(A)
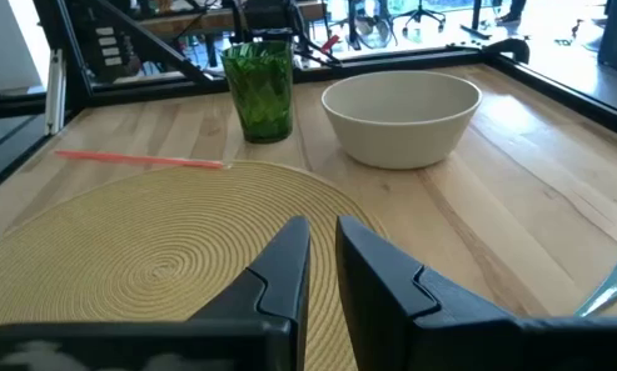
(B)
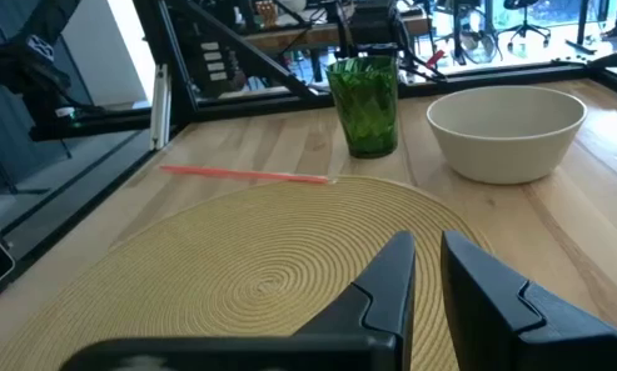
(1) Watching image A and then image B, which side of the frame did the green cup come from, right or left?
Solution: left
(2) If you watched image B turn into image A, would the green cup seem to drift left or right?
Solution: left
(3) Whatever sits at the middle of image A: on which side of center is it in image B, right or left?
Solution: right
